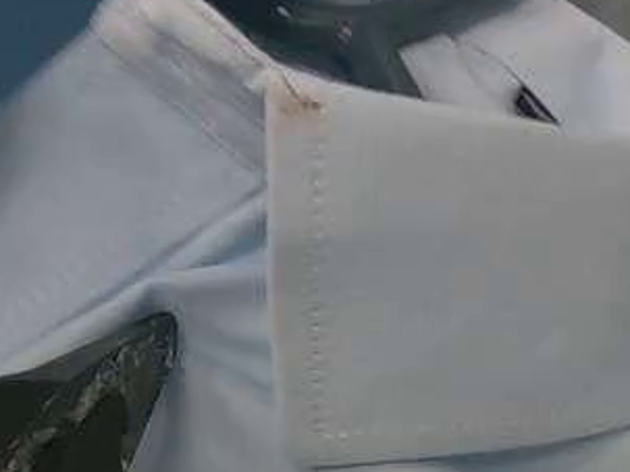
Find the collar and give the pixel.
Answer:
[514,273]

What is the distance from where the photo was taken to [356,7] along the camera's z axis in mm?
160

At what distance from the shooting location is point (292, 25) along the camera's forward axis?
6.32 inches

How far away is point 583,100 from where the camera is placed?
167 mm

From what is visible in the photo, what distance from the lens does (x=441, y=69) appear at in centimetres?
16.2

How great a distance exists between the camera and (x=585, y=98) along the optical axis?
0.547 feet
